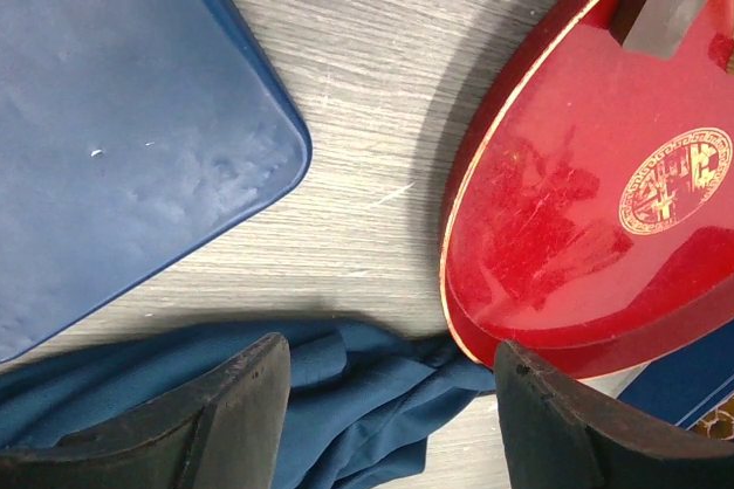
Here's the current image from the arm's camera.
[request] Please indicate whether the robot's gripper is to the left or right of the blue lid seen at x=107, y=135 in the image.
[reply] right
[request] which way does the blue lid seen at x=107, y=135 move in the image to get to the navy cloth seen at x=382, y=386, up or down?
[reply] down
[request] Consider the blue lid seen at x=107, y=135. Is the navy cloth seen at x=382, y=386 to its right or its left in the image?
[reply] right
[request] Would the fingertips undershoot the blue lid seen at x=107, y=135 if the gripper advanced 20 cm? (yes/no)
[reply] no
